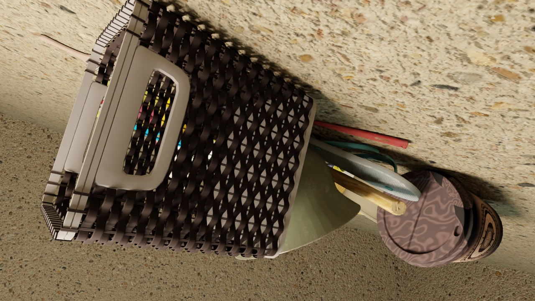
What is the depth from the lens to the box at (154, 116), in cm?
82.7
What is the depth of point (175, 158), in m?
1.070
